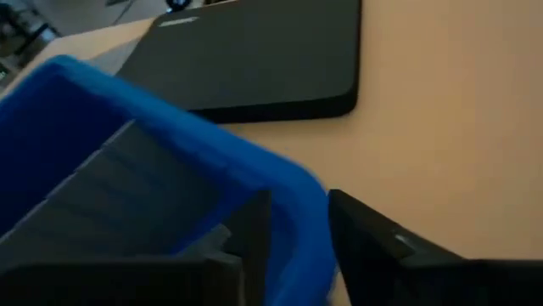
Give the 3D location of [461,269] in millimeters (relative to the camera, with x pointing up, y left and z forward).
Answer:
(-18, -29, 42)

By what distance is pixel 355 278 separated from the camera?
80mm

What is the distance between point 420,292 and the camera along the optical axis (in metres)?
0.051

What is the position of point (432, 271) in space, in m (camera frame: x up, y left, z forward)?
(-0.021, -0.028, 0.049)

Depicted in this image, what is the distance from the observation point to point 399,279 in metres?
0.058

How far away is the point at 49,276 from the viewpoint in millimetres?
35

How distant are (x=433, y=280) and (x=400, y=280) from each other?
0.44 inches

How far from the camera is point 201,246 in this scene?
6.3cm

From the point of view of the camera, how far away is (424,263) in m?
0.054

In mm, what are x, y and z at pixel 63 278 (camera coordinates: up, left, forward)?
(-16, 27, 35)

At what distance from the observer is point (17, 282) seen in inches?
1.35

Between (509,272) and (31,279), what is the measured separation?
0.061m

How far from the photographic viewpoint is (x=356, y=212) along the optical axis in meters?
0.083

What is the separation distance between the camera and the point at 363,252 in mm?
74
